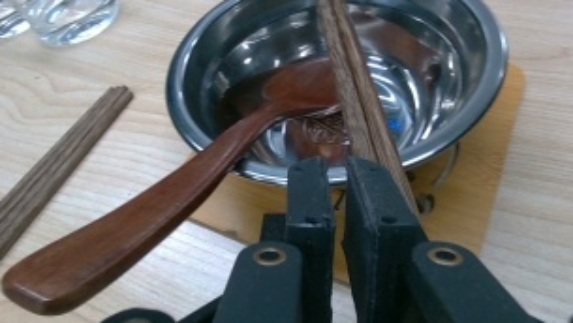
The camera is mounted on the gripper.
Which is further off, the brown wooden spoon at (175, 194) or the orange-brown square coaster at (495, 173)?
the orange-brown square coaster

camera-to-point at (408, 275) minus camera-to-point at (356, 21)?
-13.8 centimetres

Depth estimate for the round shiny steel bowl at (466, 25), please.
16.7 centimetres

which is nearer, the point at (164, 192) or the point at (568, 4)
the point at (164, 192)

